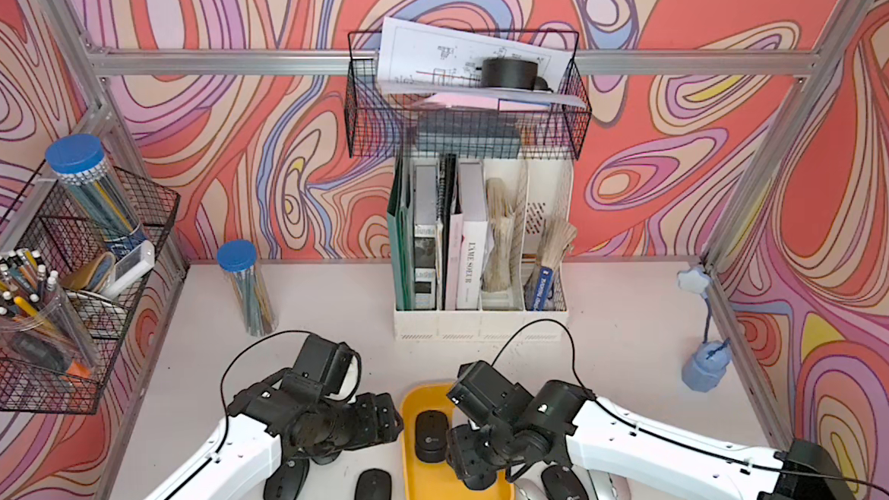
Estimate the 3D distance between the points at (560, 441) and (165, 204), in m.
0.697
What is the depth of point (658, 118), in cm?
102.1
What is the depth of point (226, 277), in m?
0.970
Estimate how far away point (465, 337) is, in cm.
108.0
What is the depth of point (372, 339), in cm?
109.7
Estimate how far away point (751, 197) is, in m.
1.114
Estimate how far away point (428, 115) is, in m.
0.795
